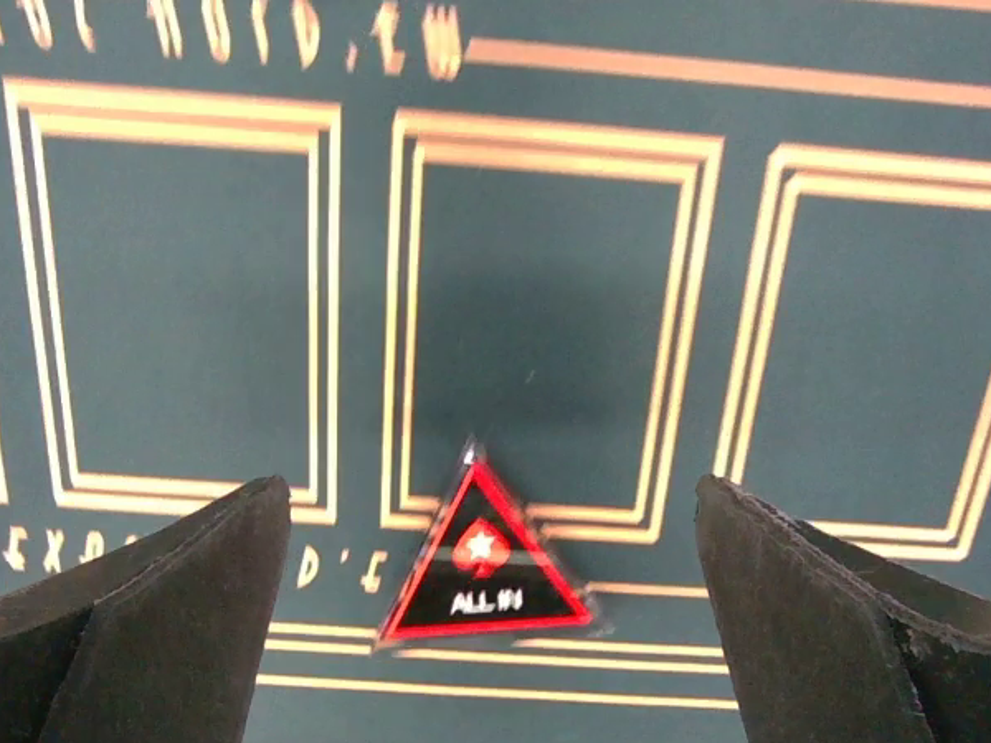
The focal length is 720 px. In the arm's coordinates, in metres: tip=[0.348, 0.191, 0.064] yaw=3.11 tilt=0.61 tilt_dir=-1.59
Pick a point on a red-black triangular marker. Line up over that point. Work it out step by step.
Red-black triangular marker: at (486, 582)
Spot straight below the gripper: (490, 470)
Gap right in the picture ≈ -0.001 m
Gap up in the picture ≈ -0.033 m
Picture right, in the arm's axes = (cos(yaw), sin(yaw)) = (cos(3.11), sin(3.11)) = (-1.000, 0.032)
Picture up, in the arm's axes = (-sin(yaw), cos(yaw)) = (-0.032, -1.000)
Move = gap right · picture right + gap up · picture up = -0.001 · (-1.000, 0.032) + (-0.033) · (-0.032, -1.000) = (0.002, 0.033) m
Goal = tip + move = (0.348, 0.191) + (0.002, 0.033) = (0.350, 0.224) m
Length of the move = √(0.002² + 0.033²) = 0.033 m
Lined up before the move (within 0.02 m)? 0.033 ≥ 0.02, so no
